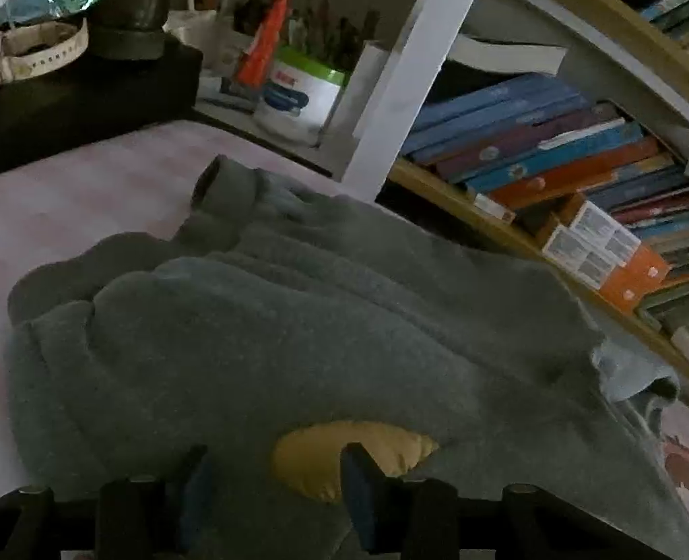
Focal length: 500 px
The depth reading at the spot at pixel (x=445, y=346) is 27.0 cm.
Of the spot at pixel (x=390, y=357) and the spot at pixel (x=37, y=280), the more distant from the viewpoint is the spot at pixel (x=390, y=357).
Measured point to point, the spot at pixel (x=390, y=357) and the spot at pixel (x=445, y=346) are 5.3 cm apart.
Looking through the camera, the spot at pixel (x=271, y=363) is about 18.8 cm away.
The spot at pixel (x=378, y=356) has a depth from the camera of 22.5 cm.
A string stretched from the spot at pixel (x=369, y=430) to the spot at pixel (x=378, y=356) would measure 4.2 cm.
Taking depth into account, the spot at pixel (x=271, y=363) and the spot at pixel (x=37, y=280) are 10.1 cm apart.
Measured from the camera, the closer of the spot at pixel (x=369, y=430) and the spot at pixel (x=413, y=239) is the spot at pixel (x=369, y=430).
